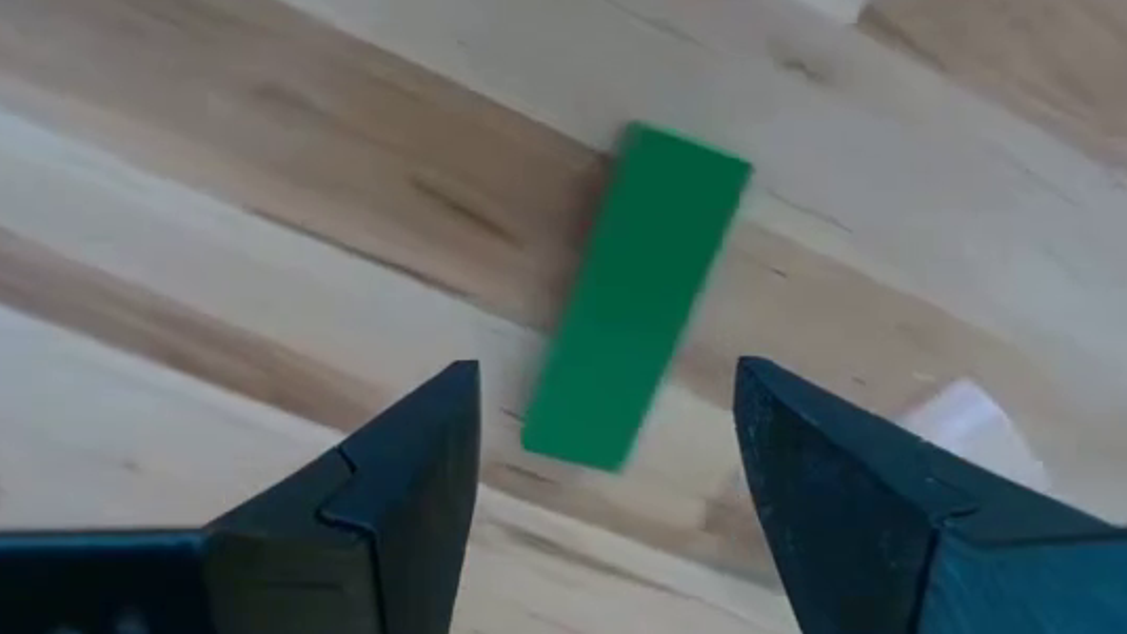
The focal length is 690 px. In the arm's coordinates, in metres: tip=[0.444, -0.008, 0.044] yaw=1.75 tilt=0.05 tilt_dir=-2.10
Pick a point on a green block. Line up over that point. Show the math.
Green block: at (633, 295)
Going straight down, the gripper lands at: (607, 292)
Gap right in the image ≈ 0.005 m
Gap up in the image ≈ -0.001 m
Image right, in the arm's axes = (cos(yaw), sin(yaw)) = (cos(1.75), sin(1.75)) = (-0.178, 0.984)
Image up, in the arm's axes = (-sin(yaw), cos(yaw)) = (-0.984, -0.178)
Move = gap right × image right + gap up × image up = 0.005 × (-0.178, 0.984) + (-0.001) × (-0.984, -0.178) = (0.000, 0.005) m
Goal = tip + move = (0.444, -0.008) + (0.000, 0.005) = (0.444, -0.003) m
Length of the move = √(0.000² + 0.005²) = 0.005 m
Lined up before moving (within 0.02 m)? 0.005 < 0.02, so yes
